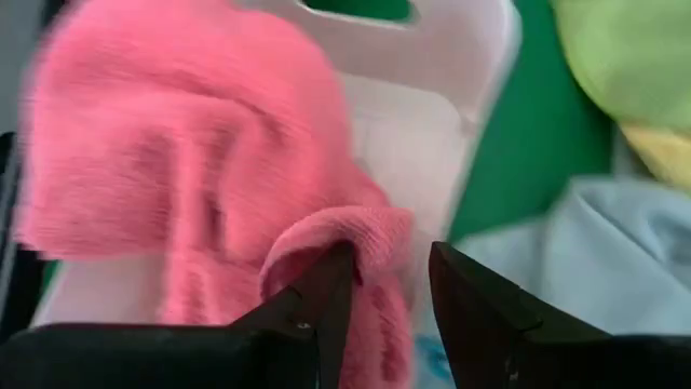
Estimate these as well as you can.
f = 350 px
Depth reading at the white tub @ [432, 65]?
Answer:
Maybe 17.1 centimetres.
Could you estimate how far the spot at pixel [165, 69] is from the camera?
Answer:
About 11.8 centimetres.
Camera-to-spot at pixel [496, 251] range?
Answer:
About 17.0 centimetres.
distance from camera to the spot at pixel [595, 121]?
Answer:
About 17.8 centimetres.
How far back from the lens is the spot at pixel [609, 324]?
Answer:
Maybe 14.2 centimetres.
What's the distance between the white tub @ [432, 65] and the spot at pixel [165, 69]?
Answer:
That's roughly 11.8 centimetres.
